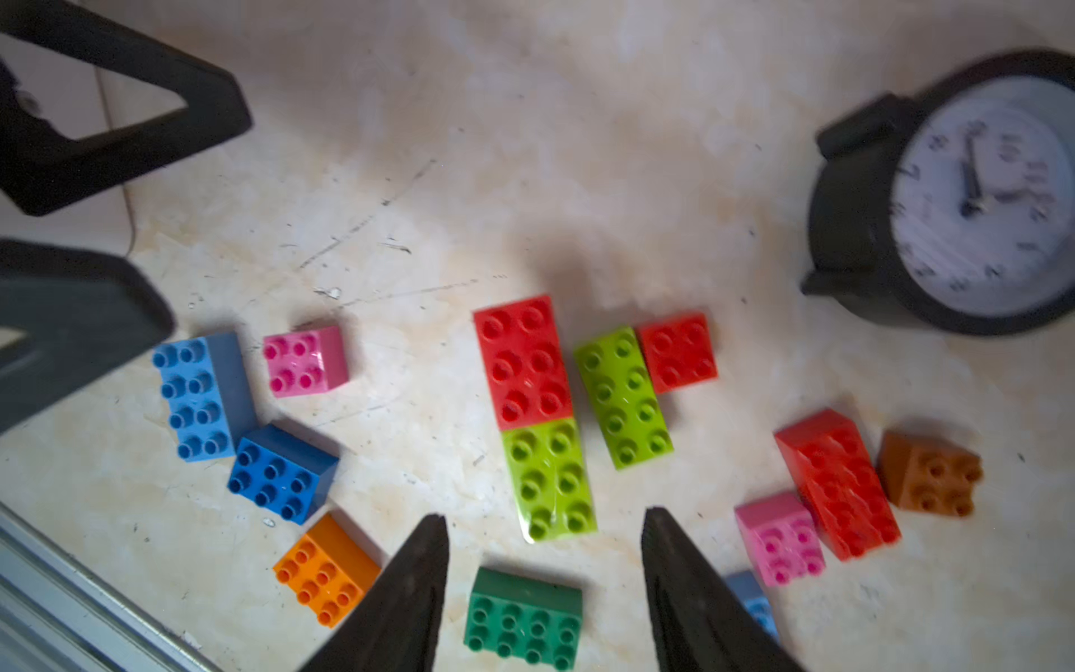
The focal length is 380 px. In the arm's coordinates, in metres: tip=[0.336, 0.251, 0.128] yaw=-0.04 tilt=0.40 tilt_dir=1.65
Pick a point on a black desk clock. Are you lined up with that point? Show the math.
Black desk clock: pixel (959, 197)
Where the gripper would land: (549, 453)
Gap right in the picture ≈ 0.176 m
Gap up in the picture ≈ 0.100 m
Picture right, in the arm's axes = (cos(yaw), sin(yaw)) = (cos(-0.04), sin(-0.04)) = (0.999, -0.040)
Picture up, in the arm's axes = (-sin(yaw), cos(yaw)) = (0.040, 0.999)
Move = gap right · picture right + gap up · picture up = 0.176 · (0.999, -0.040) + 0.100 · (0.040, 0.999) = (0.180, 0.093) m
New position = tip + move = (0.336, 0.251) + (0.180, 0.093) = (0.516, 0.344) m
Length of the move = √(0.180² + 0.093²) = 0.203 m
Lined up (within 0.02 m)? 0.203 ≥ 0.02, so no
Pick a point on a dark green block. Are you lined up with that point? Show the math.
Dark green block: pixel (524, 617)
Where the gripper would land: (549, 453)
Gap right in the picture ≈ -0.015 m
Gap up in the picture ≈ -0.104 m
Picture right, in the arm's axes = (cos(yaw), sin(yaw)) = (cos(-0.04), sin(-0.04)) = (0.999, -0.040)
Picture up, in the arm's axes = (-sin(yaw), cos(yaw)) = (0.040, 0.999)
Move = gap right · picture right + gap up · picture up = -0.015 · (0.999, -0.040) + (-0.104) · (0.040, 0.999) = (-0.019, -0.103) m
New position = tip + move = (0.336, 0.251) + (-0.019, -0.103) = (0.317, 0.148) m
Length of the move = √((-0.019)² + (-0.103)²) = 0.105 m
Lined up (within 0.02 m)? 0.105 ≥ 0.02, so no
